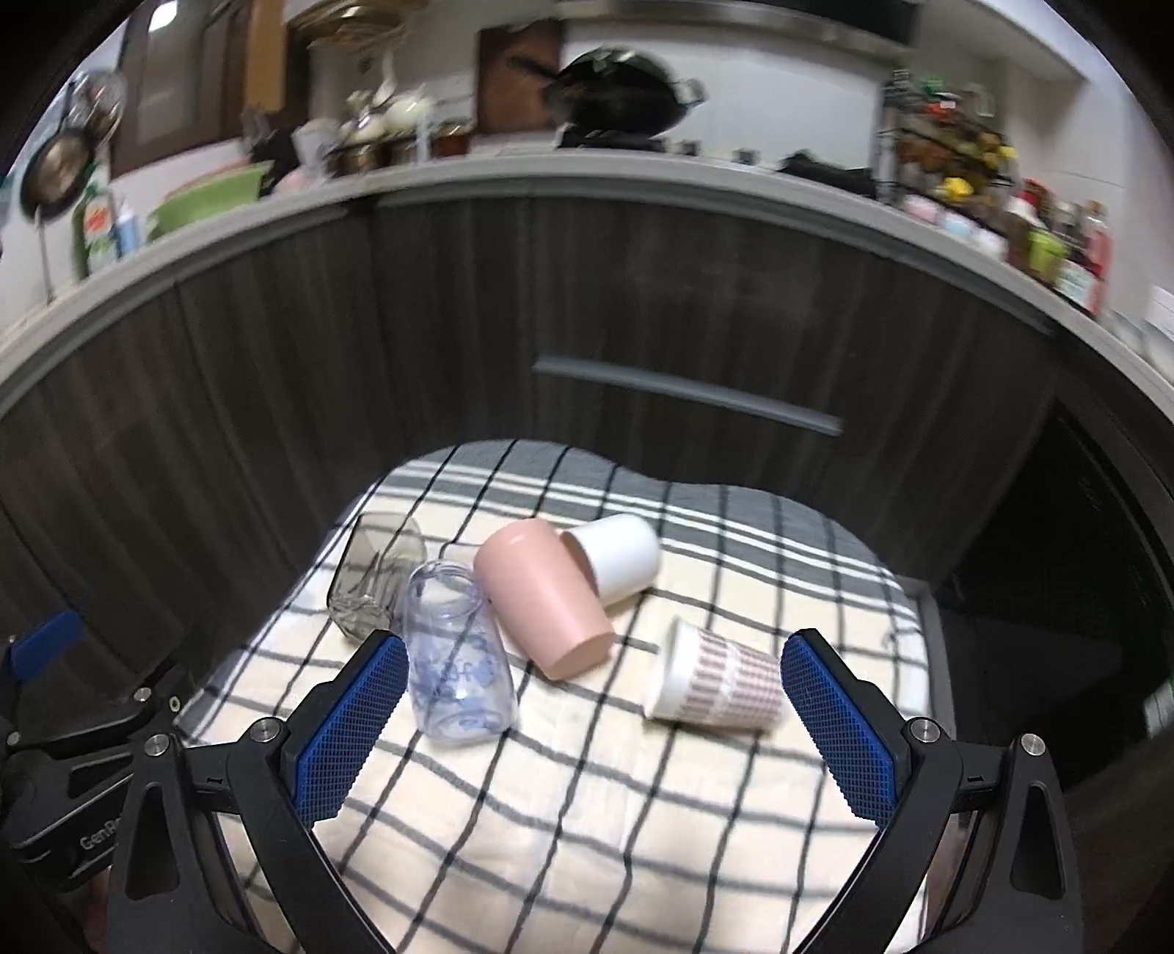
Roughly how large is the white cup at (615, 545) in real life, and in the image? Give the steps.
True span: about 6.5 cm
Opposite edges: (600, 519), (641, 590)
Span in pixels = sqrt((641 - 600)^2 + (590 - 519)^2) = 82 px
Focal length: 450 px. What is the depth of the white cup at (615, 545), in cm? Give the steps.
Depth = focal length * true span / span in pixels = 450 * 6.5 / 82 = 35.7 cm
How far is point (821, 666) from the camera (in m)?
0.091
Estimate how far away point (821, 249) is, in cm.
54.8
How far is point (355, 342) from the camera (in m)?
0.826
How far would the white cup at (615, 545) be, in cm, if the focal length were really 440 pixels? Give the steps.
Depth = focal length * true span / span in pixels = 440 * 6.5 / 82 = 34.9 cm
